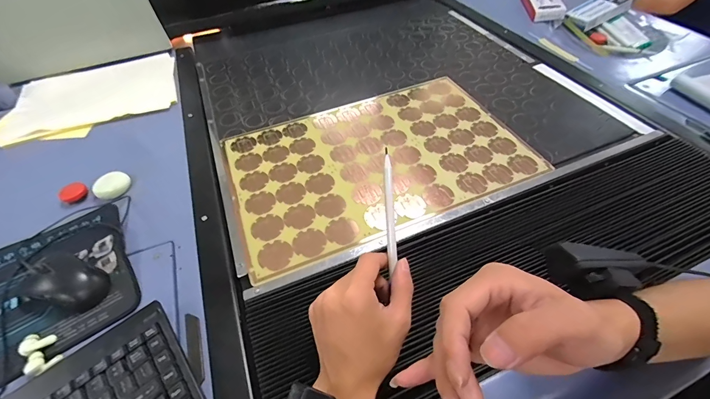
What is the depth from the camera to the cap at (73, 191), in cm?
54.0
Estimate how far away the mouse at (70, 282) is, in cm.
38.8
